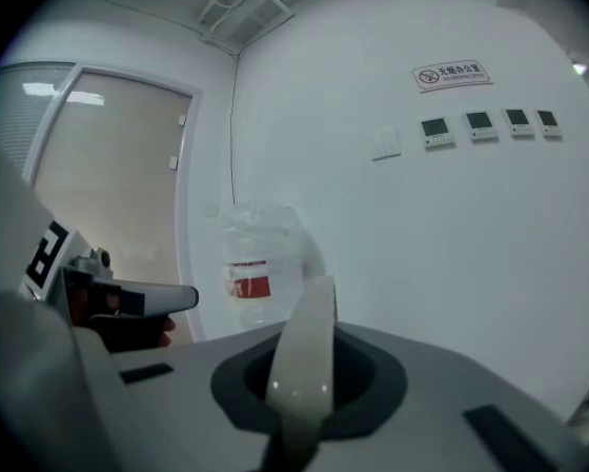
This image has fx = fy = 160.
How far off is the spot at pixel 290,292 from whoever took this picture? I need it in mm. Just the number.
446

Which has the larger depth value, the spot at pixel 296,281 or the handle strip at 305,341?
spot at pixel 296,281

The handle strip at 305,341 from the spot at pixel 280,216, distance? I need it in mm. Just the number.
386

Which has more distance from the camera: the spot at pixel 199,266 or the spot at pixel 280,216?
spot at pixel 199,266

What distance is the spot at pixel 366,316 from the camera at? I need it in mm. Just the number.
427

